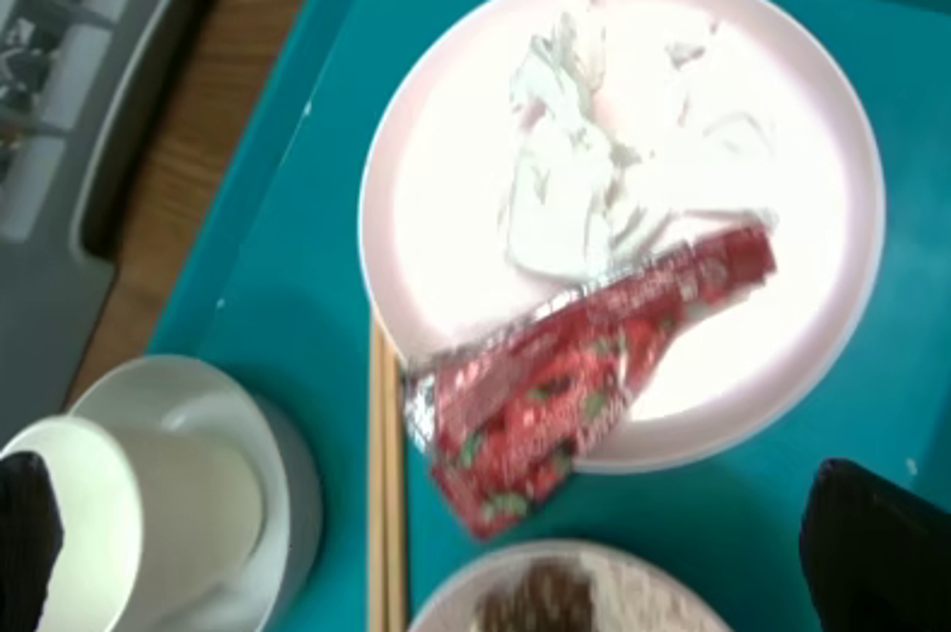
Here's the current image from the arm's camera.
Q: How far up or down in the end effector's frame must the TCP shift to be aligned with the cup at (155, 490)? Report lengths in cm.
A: Down: 11.7 cm.
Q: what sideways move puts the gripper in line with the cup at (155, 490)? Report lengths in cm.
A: Left: 8.8 cm.
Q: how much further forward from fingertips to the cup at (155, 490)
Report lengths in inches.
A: ~4.8 in.
